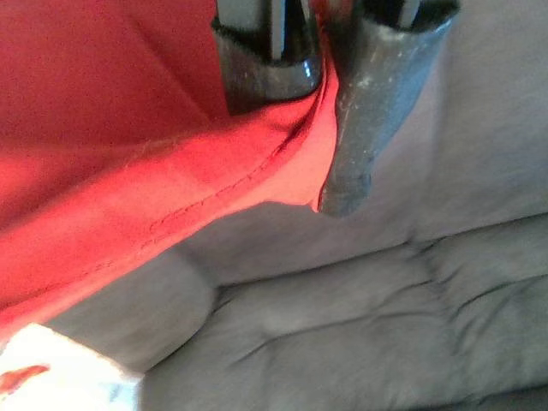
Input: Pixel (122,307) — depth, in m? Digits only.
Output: 0.562
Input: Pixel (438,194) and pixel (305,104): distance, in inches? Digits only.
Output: 25.0
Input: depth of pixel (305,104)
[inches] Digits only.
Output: 2.3
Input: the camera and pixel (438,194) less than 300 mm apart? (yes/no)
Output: No
